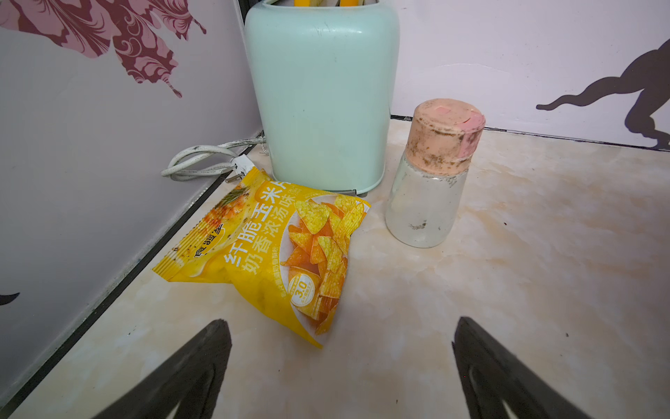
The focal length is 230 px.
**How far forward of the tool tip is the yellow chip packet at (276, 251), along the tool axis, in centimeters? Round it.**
About 8 cm along the axis.

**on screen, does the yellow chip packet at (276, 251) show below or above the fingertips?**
The yellow chip packet at (276, 251) appears above the fingertips in the picture.

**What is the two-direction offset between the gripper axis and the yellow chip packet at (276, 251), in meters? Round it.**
The gripper should go 0.05 m left and 0.02 m down.

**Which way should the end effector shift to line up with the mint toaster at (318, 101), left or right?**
Left, as far as I can tell.

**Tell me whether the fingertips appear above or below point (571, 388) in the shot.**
In the shot, the fingertips are above point (571, 388).

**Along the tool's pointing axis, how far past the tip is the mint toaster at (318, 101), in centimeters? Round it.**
I'd say 14 cm.

